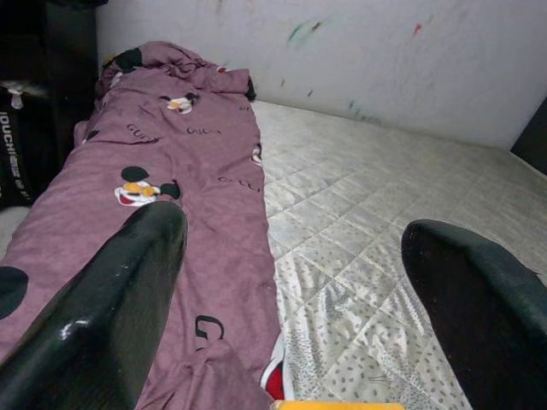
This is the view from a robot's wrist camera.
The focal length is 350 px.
Is it the case that the spot at pixel [530, 204] is closer to the camera than the spot at pixel [330, 176]?
=> No
What depth does the camera see the spot at pixel [161, 73] at? No need to be exact. Use a full sentence.
=> Relative to the camera, the spot at pixel [161, 73] sits at a depth of 112 cm.
which is deeper the spot at pixel [173, 122] or the spot at pixel [310, 297]
Use a full sentence.
=> Of the spot at pixel [173, 122] and the spot at pixel [310, 297], the more remote from the camera is the spot at pixel [173, 122].
What depth does the camera see the spot at pixel [403, 14] at? No need to be exact. Use a full sentence.
=> Relative to the camera, the spot at pixel [403, 14] sits at a depth of 125 cm.
